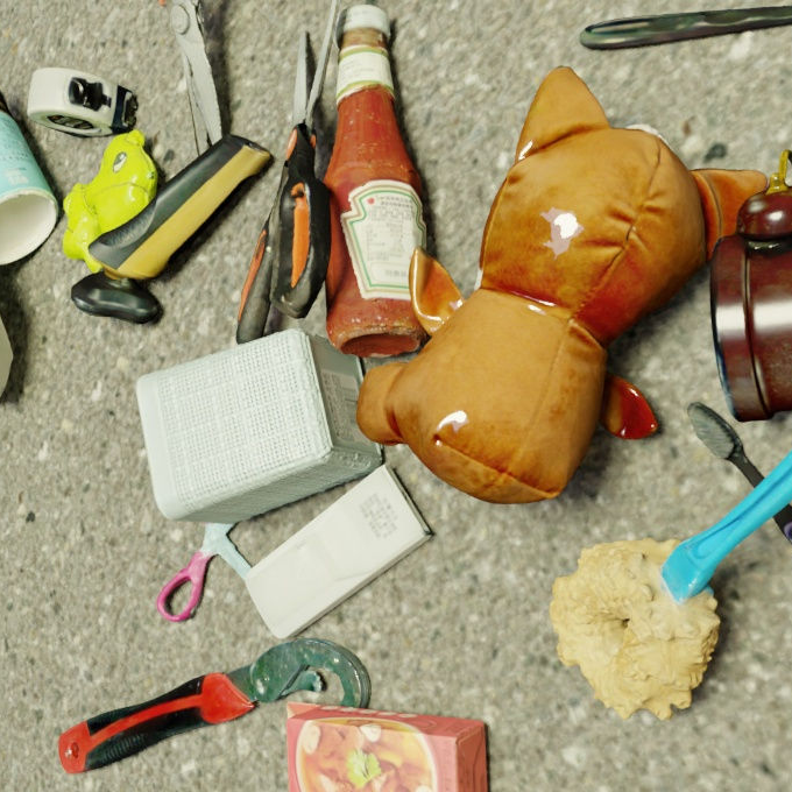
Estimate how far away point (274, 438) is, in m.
0.58
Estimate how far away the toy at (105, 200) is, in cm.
76.9
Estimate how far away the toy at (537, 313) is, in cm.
51.7
